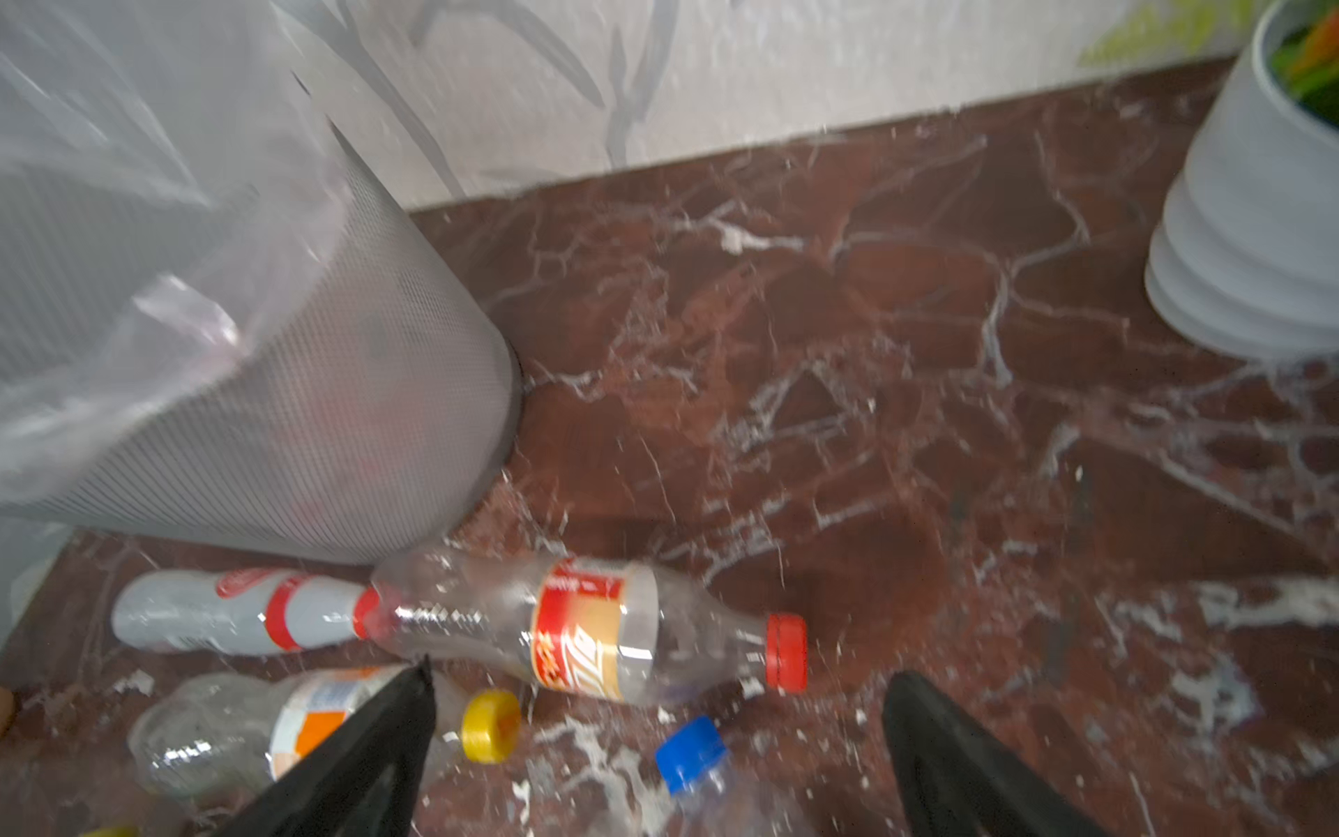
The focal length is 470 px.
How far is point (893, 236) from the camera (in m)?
0.329
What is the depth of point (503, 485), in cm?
34.6
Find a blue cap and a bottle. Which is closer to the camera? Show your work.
Blue cap: pixel (694, 751), depth ≈ 20.4 cm
Bottle: pixel (234, 727), depth ≈ 27.2 cm
Comparison: 20.4 < 27.2
Closer to the camera: blue cap
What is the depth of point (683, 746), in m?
0.206
